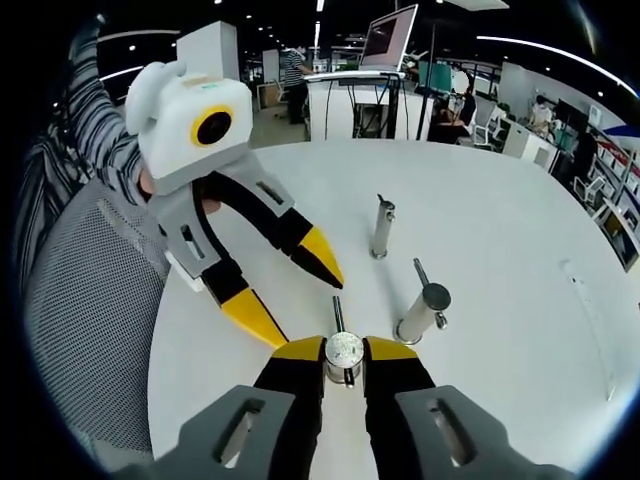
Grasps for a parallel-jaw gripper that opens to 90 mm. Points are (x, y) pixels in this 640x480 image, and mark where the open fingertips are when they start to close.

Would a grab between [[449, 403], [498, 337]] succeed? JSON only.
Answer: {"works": false, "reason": "misses"}

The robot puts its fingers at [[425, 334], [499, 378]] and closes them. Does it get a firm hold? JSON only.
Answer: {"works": false, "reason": "finger_hits_object"}

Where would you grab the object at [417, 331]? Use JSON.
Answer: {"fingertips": [[383, 341], [453, 300]]}

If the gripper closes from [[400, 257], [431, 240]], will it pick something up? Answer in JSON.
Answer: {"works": false, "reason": "misses"}

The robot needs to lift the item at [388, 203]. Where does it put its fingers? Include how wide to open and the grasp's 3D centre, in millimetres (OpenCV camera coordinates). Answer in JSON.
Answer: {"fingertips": [[358, 214], [401, 242]], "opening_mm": 53, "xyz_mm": [44, -16, 198]}

